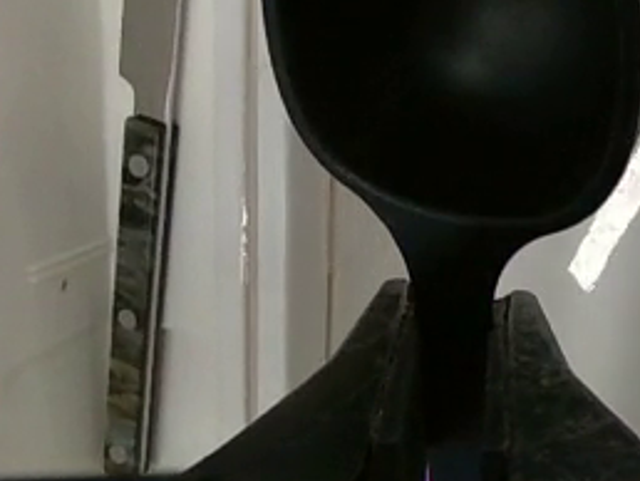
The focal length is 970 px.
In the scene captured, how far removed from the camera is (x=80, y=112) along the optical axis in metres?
0.271

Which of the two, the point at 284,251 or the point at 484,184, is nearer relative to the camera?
the point at 484,184

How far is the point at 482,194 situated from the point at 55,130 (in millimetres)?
174

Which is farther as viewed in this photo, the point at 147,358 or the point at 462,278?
the point at 147,358

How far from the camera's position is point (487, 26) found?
0.365ft

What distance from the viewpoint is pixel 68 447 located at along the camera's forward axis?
0.301 m

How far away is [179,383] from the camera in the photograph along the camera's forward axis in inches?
11.62

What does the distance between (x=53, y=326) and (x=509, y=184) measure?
0.636 ft

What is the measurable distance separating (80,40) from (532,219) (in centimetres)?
18.2

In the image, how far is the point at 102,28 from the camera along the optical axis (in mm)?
269

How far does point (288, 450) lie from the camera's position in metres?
0.086

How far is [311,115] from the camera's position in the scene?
121mm

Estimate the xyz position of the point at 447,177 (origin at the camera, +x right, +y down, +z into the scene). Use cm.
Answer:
(1.6, -0.8, 11.9)

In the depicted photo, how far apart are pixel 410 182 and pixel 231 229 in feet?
0.490

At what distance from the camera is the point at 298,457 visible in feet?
0.275

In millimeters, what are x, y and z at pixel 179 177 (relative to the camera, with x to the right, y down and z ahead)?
(-36, -17, 271)

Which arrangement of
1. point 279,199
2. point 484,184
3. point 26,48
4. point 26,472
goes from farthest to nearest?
1. point 26,472
2. point 26,48
3. point 279,199
4. point 484,184
